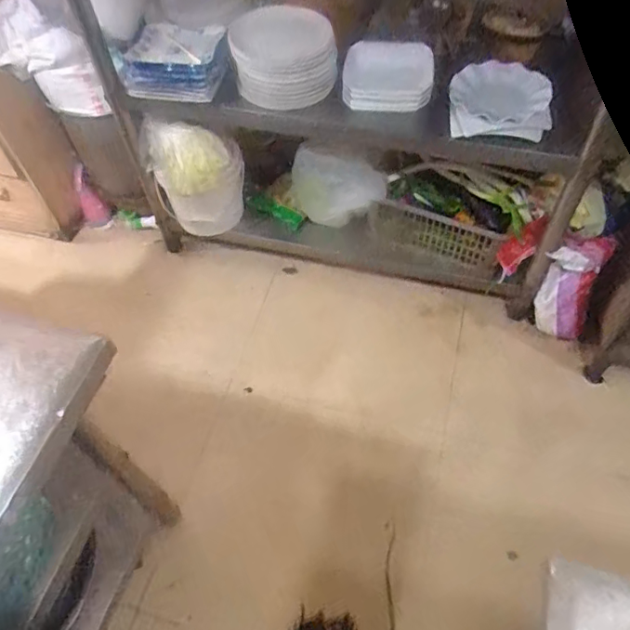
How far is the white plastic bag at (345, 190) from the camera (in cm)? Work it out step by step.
Opposite edges: (291, 185), (388, 185)
True size ≈ 27.9 cm
Size in the image = 388 - 291 = 97 px
Focal length ≈ 540 px
Distance from the camera = focal length * true size / size in the image = 540 * 27.9 / 97 = 155.3 cm
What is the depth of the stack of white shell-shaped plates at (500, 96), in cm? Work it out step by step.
Opposite edges: (448, 98), (552, 98)
True size ≈ 23.1 cm
Size in the image = 552 - 448 = 104 px
Distance from the camera = focal length * true size / size in the image = 540 * 23.1 / 104 = 119.9 cm
